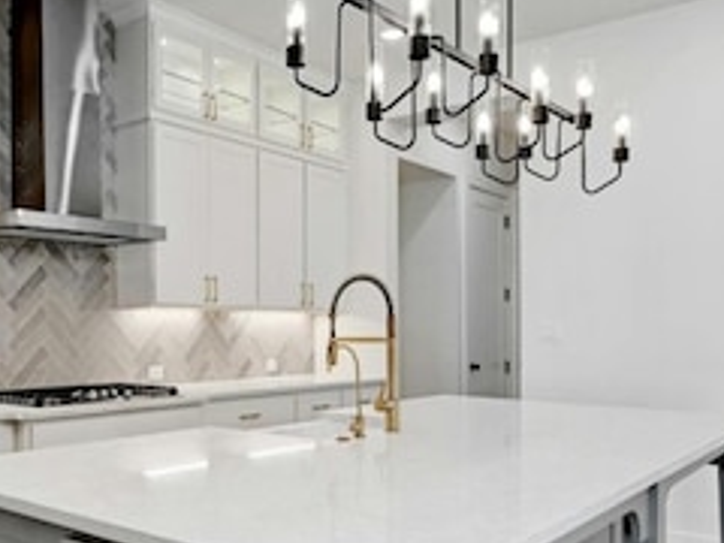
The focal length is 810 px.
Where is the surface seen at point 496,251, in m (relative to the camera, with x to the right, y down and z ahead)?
(1.07, -0.14, 7.16)

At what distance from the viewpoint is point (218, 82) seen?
182 inches

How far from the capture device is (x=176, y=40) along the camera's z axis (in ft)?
14.2

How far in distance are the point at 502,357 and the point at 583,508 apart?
5.70m

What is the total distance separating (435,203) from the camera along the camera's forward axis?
21.5 feet

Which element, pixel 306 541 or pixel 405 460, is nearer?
pixel 306 541

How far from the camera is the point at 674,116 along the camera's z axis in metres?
4.59

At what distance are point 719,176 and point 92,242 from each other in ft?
10.4

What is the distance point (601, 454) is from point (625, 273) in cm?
262

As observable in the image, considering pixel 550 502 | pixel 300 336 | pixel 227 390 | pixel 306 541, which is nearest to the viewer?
pixel 306 541

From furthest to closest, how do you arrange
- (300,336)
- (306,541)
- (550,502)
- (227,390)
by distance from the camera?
(300,336) → (227,390) → (550,502) → (306,541)

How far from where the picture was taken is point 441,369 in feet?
21.1

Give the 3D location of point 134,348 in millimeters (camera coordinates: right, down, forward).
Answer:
(-1272, 428, 4314)

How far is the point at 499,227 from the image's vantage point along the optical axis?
7.23 metres

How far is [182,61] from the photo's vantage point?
443 centimetres

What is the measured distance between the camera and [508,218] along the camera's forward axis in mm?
7450

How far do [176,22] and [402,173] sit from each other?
249 centimetres

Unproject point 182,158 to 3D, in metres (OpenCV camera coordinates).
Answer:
(-0.98, -0.60, 4.30)

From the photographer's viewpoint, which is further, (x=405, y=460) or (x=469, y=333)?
(x=469, y=333)

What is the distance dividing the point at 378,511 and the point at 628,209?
3576mm

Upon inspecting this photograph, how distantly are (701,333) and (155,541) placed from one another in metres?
3.79

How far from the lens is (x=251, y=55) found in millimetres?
4833

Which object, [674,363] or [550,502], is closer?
[550,502]
